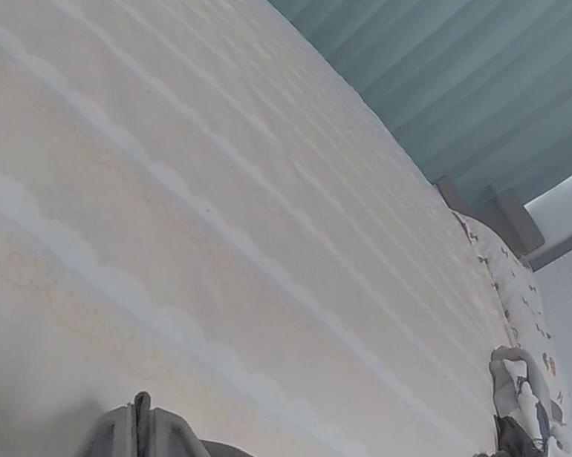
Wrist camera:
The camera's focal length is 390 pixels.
From this vantage point, how far off is the spot at pixel (125, 210)? I need it in mm. A rough figure will do.
160 mm
Figure out whether the spot at pixel (18, 386) or the spot at pixel (128, 191) is nearer the camera.
the spot at pixel (18, 386)
Depth estimate for the spot at pixel (316, 452), please. I need it in mm. A rough figure will do.
189 mm
Nearer to camera: the spot at pixel (54, 107), or the spot at pixel (233, 108)?
the spot at pixel (54, 107)
